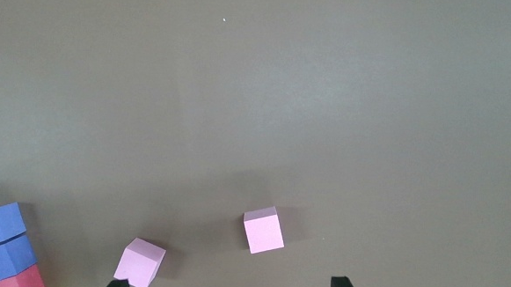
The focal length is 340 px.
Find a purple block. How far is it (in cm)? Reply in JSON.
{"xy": [141, 260], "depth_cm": 60.5}
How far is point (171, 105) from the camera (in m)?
0.637
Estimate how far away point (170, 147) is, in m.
0.645
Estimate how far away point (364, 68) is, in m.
0.628
